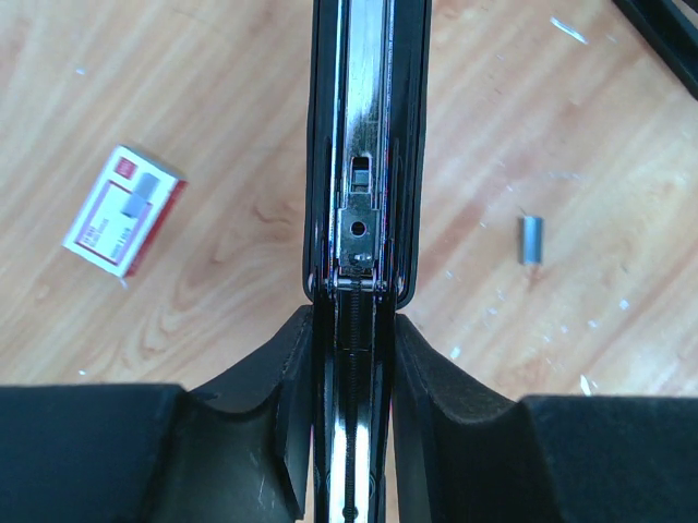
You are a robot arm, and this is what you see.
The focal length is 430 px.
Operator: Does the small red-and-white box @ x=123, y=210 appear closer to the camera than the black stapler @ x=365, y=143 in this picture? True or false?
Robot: false
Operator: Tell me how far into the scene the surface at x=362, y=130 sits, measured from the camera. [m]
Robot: approximately 0.116m
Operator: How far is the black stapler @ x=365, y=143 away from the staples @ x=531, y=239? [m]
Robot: approximately 0.204m
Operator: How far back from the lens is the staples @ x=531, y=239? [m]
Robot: approximately 0.283m
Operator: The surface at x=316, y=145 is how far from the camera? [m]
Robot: approximately 0.119m
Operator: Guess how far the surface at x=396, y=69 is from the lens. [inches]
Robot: approximately 4.6in
